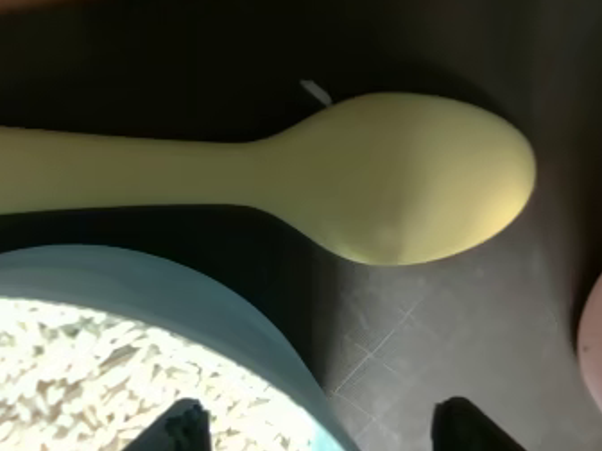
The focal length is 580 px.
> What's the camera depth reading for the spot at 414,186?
Its depth is about 11.1 cm.
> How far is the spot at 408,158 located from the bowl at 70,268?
About 6.5 cm, straight-line.
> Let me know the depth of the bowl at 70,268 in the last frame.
About 10.3 cm.
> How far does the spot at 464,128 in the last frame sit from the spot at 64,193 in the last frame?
It comes to 7.7 cm.
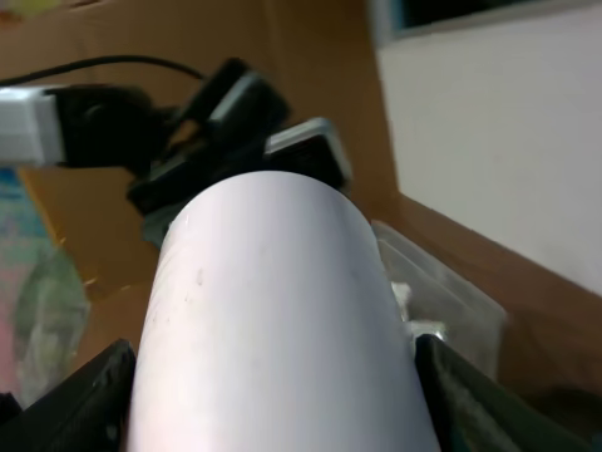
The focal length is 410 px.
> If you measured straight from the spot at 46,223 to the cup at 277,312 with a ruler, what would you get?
Somewhere around 99.9 cm.
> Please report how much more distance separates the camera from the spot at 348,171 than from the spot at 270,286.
Just about 15.6 cm.
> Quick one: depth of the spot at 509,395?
Roughly 6.9 cm.
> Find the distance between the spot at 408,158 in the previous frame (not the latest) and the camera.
I'd estimate 11.0 cm.
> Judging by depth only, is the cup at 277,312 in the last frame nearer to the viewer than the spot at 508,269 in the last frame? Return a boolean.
True
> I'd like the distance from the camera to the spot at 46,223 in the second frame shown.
Close to 89.5 cm.
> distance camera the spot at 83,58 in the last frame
Estimated at 78.2 cm.
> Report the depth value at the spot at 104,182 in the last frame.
It's roughly 89.5 cm from the lens.
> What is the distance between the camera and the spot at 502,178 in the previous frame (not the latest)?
Approximately 11.3 cm.
